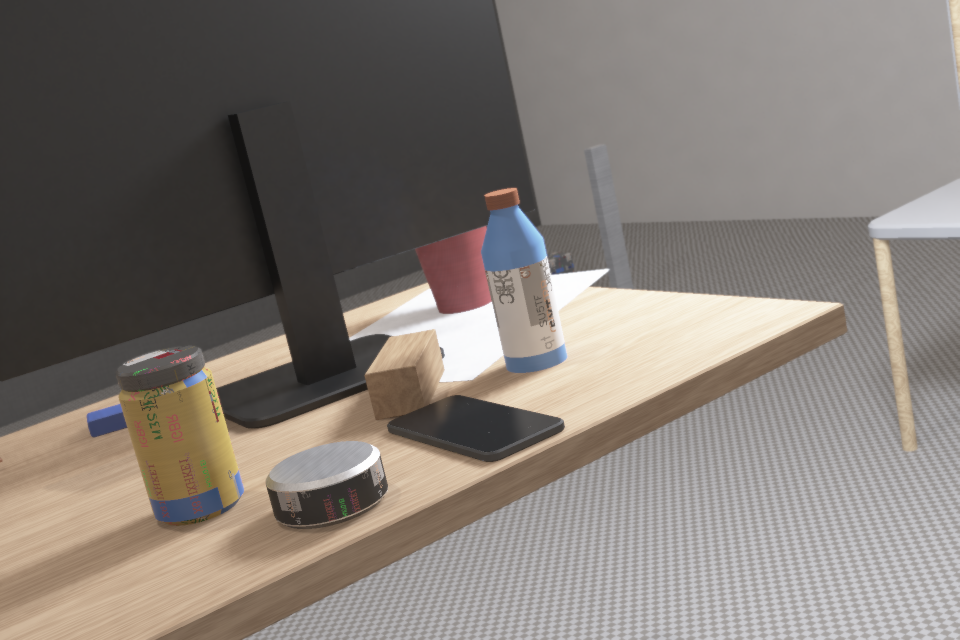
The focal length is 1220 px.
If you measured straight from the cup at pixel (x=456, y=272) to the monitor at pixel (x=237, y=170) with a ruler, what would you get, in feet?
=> 1.0 ft
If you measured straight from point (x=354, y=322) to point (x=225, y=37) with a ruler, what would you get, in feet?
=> 1.4 ft
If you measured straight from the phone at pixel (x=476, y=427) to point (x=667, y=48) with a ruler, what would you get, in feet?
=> 13.7 ft
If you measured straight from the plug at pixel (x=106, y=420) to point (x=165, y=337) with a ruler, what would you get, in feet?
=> 11.4 ft
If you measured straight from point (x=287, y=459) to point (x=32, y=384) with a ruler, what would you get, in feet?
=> 12.0 ft
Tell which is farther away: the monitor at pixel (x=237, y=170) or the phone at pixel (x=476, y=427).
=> The monitor
